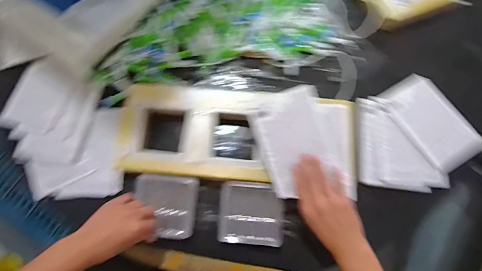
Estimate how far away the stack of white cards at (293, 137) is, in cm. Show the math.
Edges: (262, 102), (297, 198)
Real span ≈ 17.5 cm
Span in the image = √((297 - 262)² + (198 - 102)²) = 102 px
Focal length ≈ 310 px
Depth = focal length · real span / span in the image = 310 · 17.5 / 102 = 53.2 cm
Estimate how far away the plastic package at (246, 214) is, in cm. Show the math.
Edges: (218, 214), (283, 214)
Real span ≈ 11.3 cm
Span in the image = 283 - 218 = 65 px
Depth = focal length · real span / span in the image = 310 · 11.3 / 65 = 53.9 cm
